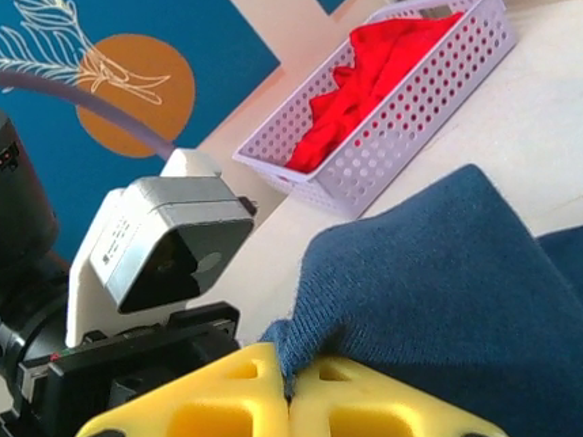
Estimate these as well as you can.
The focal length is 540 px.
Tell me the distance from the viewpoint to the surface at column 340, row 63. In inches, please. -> about 31.5 in
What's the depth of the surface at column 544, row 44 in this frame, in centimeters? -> about 60.2 cm
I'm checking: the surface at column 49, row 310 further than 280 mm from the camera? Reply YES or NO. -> NO
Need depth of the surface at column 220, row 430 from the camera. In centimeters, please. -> about 7.4 cm
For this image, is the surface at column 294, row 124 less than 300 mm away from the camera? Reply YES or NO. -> NO
